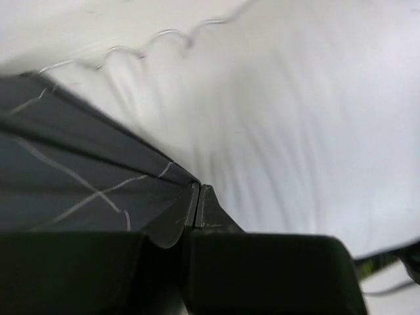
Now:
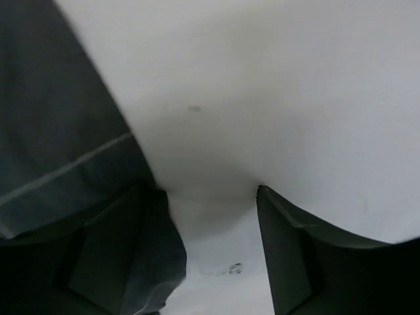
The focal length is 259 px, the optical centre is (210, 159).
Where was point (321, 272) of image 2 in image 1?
on the gripper
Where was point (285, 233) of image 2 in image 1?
on the gripper
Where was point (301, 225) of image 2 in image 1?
on the gripper
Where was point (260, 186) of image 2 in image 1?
on the gripper
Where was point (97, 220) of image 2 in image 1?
on the gripper
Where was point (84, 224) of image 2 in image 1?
on the gripper
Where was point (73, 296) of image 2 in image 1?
on the gripper
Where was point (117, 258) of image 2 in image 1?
on the gripper
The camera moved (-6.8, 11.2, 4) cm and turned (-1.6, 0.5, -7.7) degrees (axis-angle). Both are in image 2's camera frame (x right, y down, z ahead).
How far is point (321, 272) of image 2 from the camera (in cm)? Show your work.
Same point in image 1: it moves with the camera, so can't triangulate
Depth ~ 6.3 cm
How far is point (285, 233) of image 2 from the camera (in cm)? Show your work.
Same point in image 1: it moves with the camera, so can't triangulate
Depth ~ 9.2 cm
